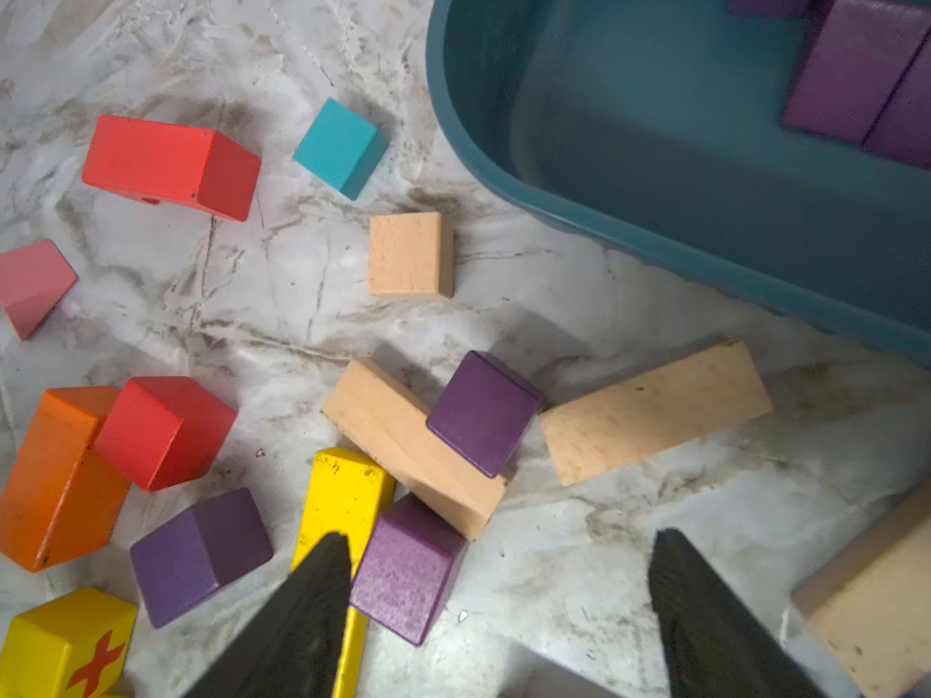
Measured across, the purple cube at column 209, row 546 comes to 3.0 centimeters.
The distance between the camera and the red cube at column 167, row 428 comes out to 17.9 centimeters.
